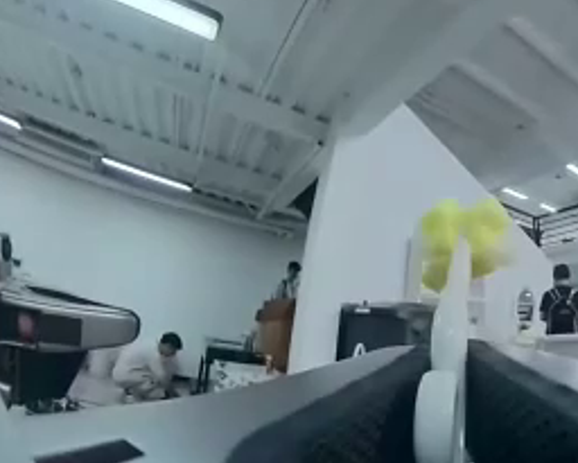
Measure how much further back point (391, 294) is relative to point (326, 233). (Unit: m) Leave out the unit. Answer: 0.91
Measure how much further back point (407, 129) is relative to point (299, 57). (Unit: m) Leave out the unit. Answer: 1.56
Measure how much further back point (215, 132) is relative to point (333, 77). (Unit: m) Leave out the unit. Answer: 1.43
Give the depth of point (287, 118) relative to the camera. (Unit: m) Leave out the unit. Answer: 3.01
